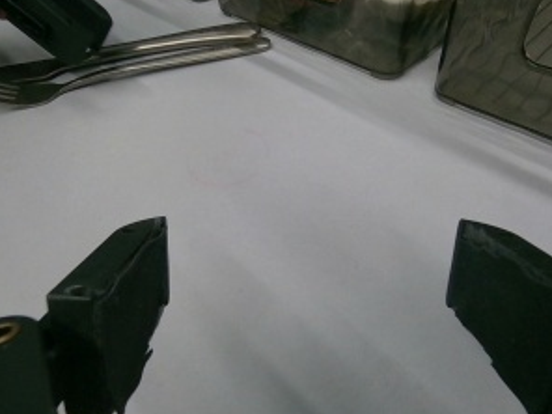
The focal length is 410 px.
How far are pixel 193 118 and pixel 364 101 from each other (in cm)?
8.8

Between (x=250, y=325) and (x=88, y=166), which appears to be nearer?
(x=250, y=325)

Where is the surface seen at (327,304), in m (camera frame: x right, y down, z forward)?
(0.017, 0.033, 0.138)

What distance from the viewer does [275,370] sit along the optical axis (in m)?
0.126

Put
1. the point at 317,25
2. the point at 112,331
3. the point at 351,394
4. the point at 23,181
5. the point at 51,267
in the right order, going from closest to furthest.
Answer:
the point at 112,331 < the point at 351,394 < the point at 51,267 < the point at 23,181 < the point at 317,25

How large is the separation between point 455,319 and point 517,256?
6.1cm

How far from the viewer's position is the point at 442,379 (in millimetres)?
119

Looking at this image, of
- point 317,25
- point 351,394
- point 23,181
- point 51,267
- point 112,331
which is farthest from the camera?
point 317,25

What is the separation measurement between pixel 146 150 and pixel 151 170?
0.016m

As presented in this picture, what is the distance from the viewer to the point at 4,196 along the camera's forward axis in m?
0.190

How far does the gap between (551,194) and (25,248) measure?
213mm

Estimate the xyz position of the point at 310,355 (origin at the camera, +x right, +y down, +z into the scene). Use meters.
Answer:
(0.011, 0.047, 0.127)

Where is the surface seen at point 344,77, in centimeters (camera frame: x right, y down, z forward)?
(3.7, -7.0, 22.0)

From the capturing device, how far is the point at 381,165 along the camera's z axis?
6.93 inches

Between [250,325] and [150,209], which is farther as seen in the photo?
[150,209]

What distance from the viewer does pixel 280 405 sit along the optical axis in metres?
0.119

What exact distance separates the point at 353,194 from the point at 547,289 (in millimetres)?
102

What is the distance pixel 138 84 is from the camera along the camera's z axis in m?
0.239

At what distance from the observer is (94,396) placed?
65 millimetres

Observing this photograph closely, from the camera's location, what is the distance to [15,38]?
30.1cm

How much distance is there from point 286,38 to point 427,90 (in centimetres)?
9.6

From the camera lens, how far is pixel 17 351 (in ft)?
0.183
